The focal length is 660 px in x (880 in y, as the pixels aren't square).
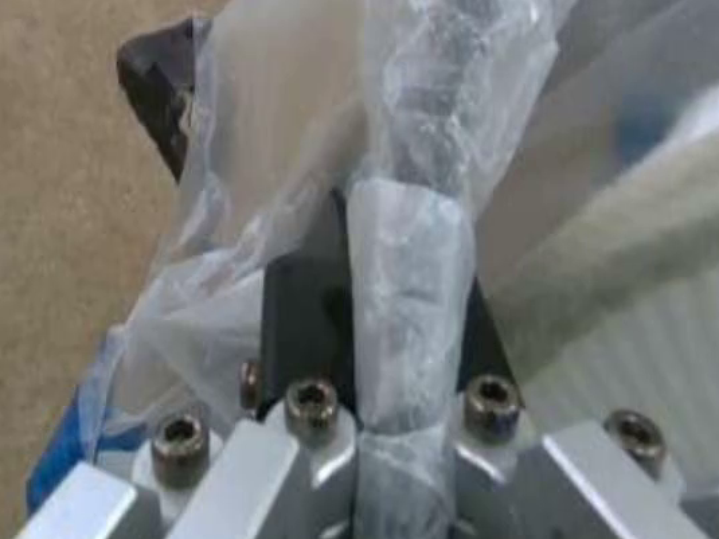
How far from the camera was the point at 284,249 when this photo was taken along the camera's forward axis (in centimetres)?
13.7

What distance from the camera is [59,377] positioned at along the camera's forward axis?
0.392 metres

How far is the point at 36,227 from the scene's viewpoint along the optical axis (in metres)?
0.427

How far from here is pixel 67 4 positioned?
52.3cm

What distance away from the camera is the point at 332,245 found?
5.25 inches

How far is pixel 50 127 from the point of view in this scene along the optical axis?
46.6 centimetres

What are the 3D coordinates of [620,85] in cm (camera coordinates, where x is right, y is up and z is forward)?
(7.0, 3.7, 18.2)

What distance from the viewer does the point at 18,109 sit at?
0.461 m

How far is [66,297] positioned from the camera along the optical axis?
0.415 metres

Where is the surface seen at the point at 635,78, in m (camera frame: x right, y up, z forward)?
(0.073, 0.038, 0.180)

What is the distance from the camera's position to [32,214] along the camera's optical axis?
0.431 meters

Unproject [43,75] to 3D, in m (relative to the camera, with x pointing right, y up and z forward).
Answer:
(-0.245, 0.113, 0.483)
